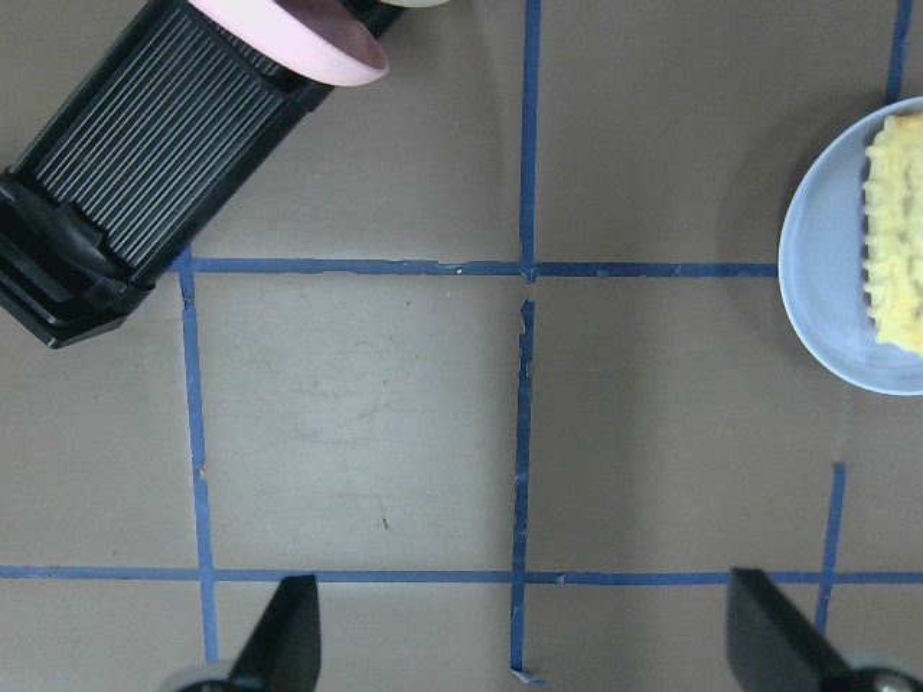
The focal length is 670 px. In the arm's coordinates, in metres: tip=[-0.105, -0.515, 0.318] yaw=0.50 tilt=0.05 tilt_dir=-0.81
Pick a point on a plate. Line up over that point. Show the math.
Plate: at (822, 245)
Spot straight below the gripper: (480, 356)
Gap right in the image ≈ 0.238 m
Gap up in the image ≈ 0.074 m
Image right, in the arm's axes = (cos(yaw), sin(yaw)) = (cos(0.50), sin(0.50)) = (0.878, 0.479)
Image up, in the arm's axes = (-sin(yaw), cos(yaw)) = (-0.479, 0.878)
Move = gap right * image right + gap up * image up = 0.238 * (0.878, 0.479) + 0.074 * (-0.479, 0.878) = (0.174, 0.179) m
New position = tip + move = (-0.105, -0.515) + (0.174, 0.179) = (0.069, -0.336) m
Distance to move = sqrt(0.174^2 + 0.179^2) = 0.250 m
Lined up already (within 0.02 m)? 0.250 >= 0.02, so no
